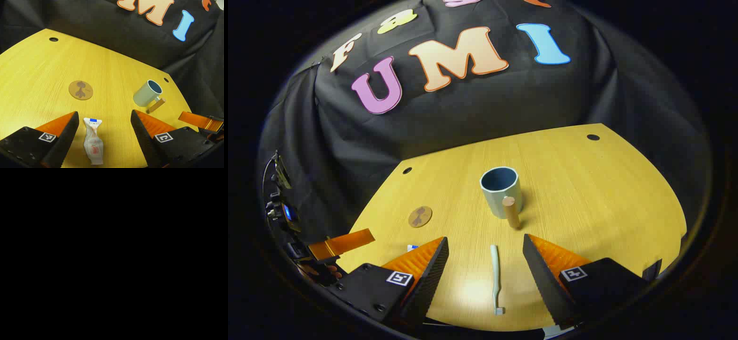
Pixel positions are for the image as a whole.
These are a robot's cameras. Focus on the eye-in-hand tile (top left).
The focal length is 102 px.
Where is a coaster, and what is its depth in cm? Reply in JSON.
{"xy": [80, 90], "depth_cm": 31.4}
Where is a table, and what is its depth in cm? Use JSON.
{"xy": [28, 67], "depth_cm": 28.0}
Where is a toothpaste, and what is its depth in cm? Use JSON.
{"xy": [93, 142], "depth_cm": 17.9}
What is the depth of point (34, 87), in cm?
24.4
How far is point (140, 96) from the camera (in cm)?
34.2
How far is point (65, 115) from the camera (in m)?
0.120
